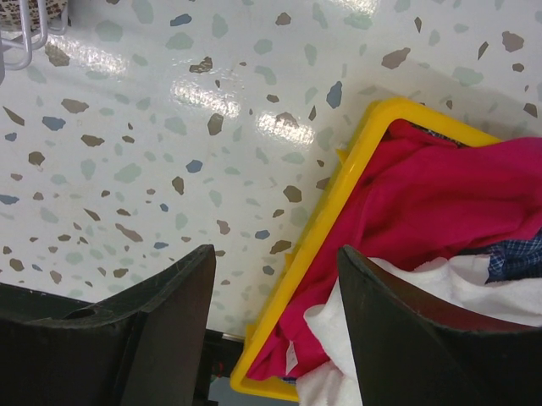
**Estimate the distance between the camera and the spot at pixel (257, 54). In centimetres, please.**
25.5 cm

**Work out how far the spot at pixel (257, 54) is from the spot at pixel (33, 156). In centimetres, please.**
21.9 cm

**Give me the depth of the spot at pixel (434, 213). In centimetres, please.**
26.1 cm

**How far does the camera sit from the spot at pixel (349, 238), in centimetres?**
26.5 cm

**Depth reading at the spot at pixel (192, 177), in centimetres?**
31.2 cm

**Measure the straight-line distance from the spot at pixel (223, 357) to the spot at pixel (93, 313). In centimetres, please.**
42.3 cm

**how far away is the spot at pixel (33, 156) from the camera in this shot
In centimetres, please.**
29.4 cm

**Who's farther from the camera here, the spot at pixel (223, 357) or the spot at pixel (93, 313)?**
the spot at pixel (223, 357)

